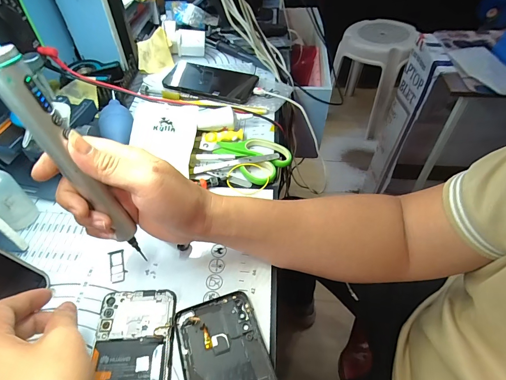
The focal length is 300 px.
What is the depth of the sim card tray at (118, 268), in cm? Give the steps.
Opposite edges: (116, 250), (119, 283)
Real size ≈ 3.5 cm
Size in the image = √((119 − 116)² + (283 − 250)²) = 33 px
Distance = focal length × real size / size in the image = 300 × 3.5 / 33 = 31.8 cm
